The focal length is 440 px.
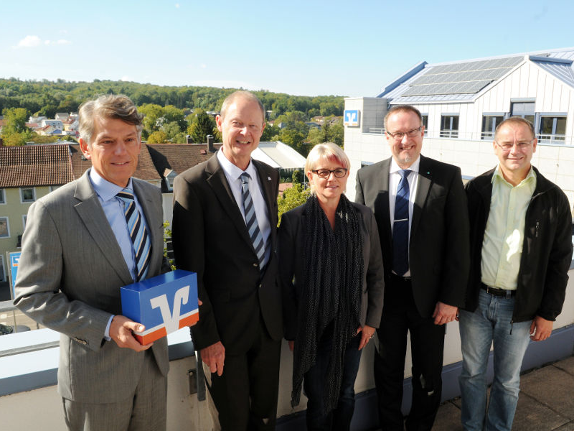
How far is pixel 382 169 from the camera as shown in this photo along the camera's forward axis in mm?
2765

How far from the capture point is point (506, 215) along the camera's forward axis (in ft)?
8.53

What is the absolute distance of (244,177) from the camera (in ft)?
7.24

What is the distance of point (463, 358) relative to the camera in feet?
9.12

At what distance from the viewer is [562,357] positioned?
13.0ft

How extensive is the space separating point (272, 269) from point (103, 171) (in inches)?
36.9

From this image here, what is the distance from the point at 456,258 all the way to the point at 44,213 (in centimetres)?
212

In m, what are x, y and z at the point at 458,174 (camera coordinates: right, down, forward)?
(1.05, -0.25, 2.64)

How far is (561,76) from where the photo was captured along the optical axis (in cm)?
1794

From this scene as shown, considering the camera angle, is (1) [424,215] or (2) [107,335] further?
(1) [424,215]

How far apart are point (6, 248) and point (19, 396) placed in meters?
41.7

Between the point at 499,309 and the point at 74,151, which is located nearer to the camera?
the point at 499,309

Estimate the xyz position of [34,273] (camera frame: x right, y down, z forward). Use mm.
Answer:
(-885, 202, 1545)

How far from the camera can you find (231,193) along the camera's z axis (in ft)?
6.97

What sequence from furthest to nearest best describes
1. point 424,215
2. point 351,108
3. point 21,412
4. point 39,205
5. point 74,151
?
point 74,151 > point 351,108 > point 424,215 > point 21,412 > point 39,205

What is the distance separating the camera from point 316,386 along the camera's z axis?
2503 mm

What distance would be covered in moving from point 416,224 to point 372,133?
2393cm

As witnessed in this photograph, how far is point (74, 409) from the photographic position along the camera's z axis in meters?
1.69

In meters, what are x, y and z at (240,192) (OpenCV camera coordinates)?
(-0.23, -0.11, 2.19)

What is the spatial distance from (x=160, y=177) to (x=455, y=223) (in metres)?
39.7

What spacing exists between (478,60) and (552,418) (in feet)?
84.0

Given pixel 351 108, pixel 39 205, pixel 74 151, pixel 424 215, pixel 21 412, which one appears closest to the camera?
pixel 39 205

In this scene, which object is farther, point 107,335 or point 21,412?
point 21,412
